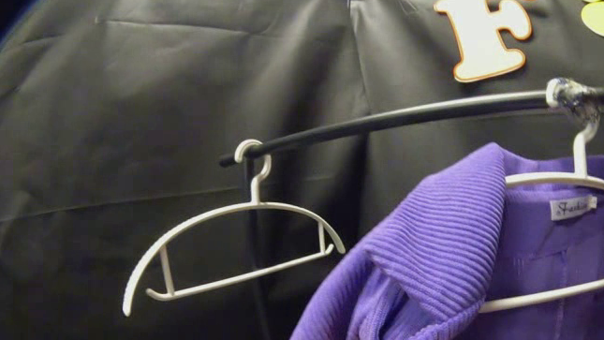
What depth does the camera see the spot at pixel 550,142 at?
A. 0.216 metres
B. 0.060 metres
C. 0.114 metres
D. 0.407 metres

D.

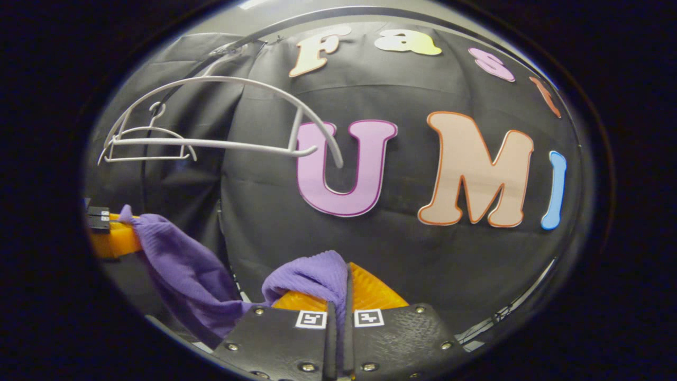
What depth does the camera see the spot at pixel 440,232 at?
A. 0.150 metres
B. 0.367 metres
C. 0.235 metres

B.

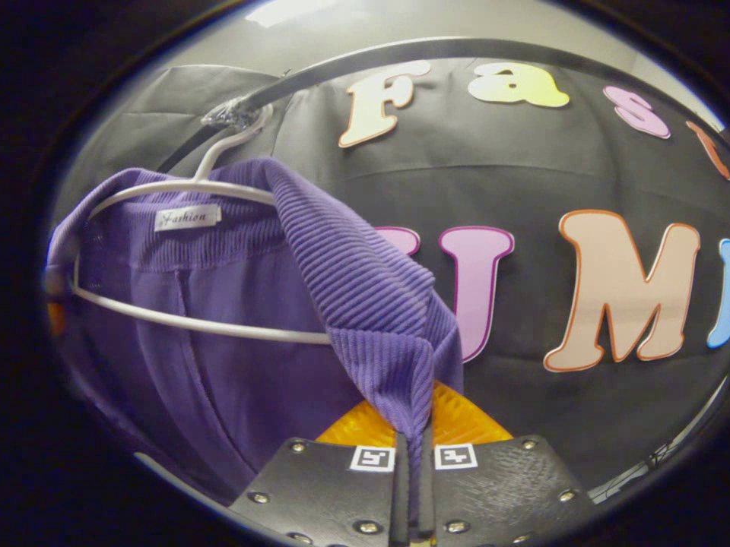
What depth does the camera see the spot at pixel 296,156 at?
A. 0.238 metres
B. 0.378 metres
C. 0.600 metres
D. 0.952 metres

C.

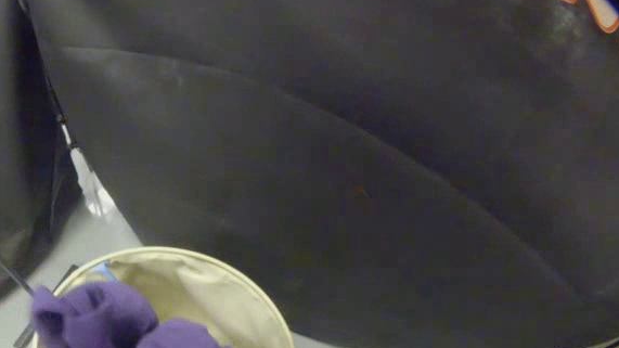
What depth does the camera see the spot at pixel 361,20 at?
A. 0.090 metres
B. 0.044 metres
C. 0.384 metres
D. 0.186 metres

C.

